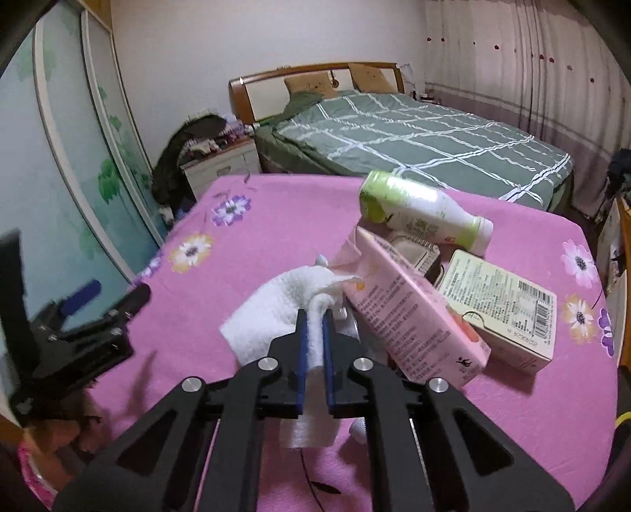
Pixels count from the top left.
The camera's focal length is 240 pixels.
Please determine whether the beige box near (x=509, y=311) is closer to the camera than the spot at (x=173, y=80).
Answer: yes
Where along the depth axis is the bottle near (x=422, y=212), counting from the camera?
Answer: 21.9 cm
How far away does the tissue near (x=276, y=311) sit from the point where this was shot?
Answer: 13.9 cm
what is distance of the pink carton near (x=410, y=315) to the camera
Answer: 12.2 cm
